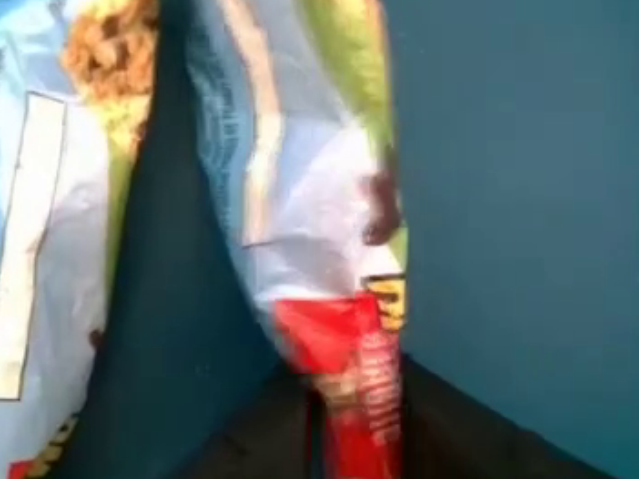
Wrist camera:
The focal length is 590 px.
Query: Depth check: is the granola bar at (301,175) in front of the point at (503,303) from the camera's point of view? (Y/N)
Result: Y
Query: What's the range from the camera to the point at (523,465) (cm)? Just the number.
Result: 6.5
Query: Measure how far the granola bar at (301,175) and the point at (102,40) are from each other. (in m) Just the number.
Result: 0.035
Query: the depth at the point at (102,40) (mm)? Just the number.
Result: 87
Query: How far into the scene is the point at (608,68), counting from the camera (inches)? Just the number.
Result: 5.3
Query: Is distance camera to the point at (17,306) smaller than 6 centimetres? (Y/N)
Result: N
